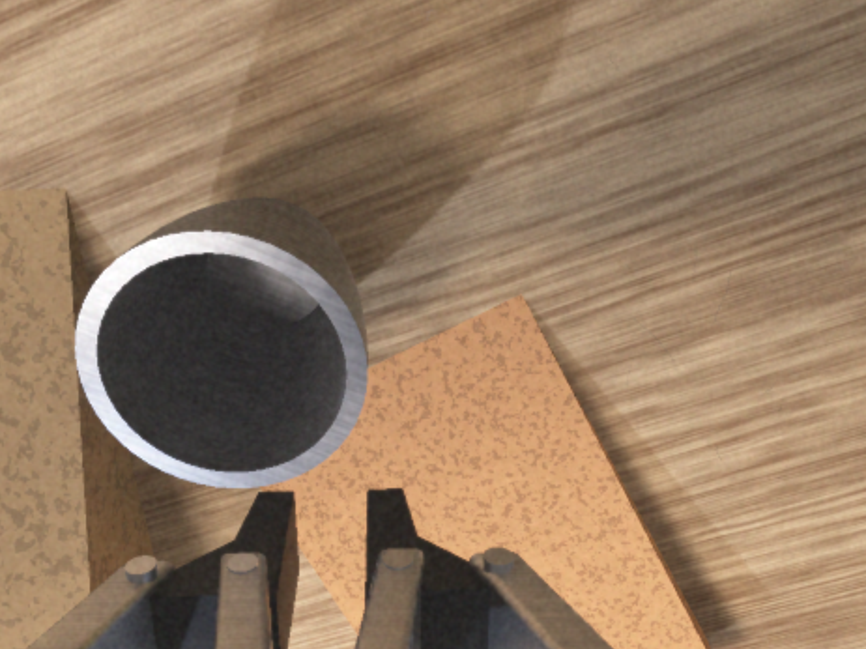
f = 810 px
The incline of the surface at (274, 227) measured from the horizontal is 84°.
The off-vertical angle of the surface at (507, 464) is 82°.
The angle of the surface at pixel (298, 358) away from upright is 14°.
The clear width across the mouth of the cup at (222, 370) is 5.4 cm.
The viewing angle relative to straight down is 26°.
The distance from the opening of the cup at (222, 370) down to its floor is 5.6 cm.
